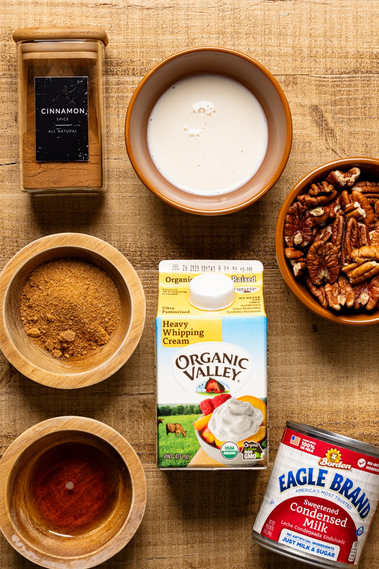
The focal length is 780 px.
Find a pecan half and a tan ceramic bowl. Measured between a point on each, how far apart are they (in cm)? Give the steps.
Pecan half: pixel (349, 240), depth ≈ 51.3 cm
Tan ceramic bowl: pixel (229, 70), depth ≈ 52.6 cm
Gap across the image ≈ 14.0 cm
Depth gap = 52.6 - 51.3 = 1.3 cm
Distance = √(gap across the image² + depth gap²) = √(14.0² + 1.3²) = 14.1 cm
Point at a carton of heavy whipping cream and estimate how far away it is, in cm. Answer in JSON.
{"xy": [212, 365], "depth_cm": 50.8}
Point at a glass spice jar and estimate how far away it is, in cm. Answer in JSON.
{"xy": [60, 108], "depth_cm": 51.7}
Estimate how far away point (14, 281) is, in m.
0.510
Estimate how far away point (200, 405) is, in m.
0.506
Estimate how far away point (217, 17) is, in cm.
54.9
